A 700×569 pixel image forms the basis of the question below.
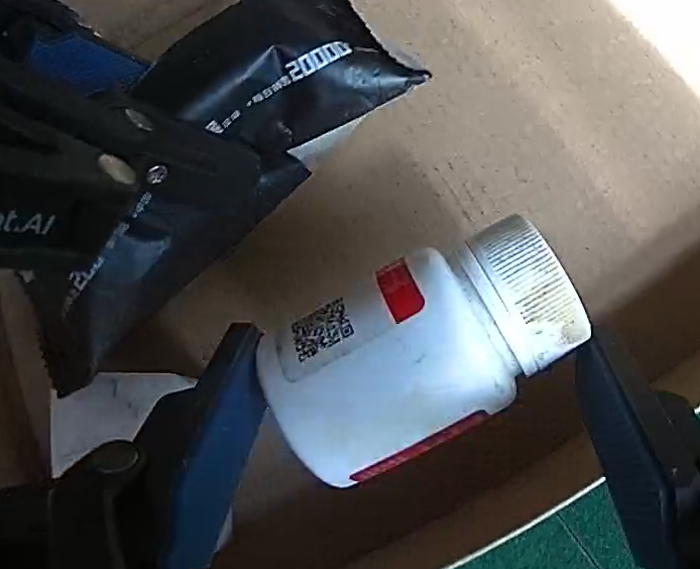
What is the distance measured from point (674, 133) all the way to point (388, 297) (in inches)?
3.81

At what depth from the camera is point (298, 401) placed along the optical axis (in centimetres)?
11.2

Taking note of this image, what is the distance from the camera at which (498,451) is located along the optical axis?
14.2cm

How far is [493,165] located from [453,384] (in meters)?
0.071

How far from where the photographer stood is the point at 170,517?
7.5 centimetres

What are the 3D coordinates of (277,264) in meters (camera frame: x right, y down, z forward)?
(-0.019, -0.005, 0.164)

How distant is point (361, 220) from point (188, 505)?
0.321 ft

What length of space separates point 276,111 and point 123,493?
0.089 meters

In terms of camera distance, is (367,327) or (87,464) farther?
(367,327)

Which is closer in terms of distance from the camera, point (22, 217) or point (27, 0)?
point (22, 217)

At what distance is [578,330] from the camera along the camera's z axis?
10.6 cm

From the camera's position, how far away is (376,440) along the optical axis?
11.3cm

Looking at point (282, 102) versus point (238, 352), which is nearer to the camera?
point (238, 352)

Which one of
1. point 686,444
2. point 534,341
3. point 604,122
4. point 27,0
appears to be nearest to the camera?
point 686,444

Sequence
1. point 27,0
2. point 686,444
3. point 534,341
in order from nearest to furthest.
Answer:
point 686,444 < point 534,341 < point 27,0

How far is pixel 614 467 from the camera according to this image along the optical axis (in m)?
0.090

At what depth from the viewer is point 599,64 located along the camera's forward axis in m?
0.158

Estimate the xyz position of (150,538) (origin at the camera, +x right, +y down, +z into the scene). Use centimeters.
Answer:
(-2.6, 3.3, 7.3)

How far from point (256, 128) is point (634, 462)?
0.103m

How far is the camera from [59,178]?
0.307 ft

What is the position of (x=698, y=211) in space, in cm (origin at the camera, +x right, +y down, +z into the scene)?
(9.0, -1.6, 14.3)

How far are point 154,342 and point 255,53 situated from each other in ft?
0.273

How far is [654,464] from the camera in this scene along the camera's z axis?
0.075 metres
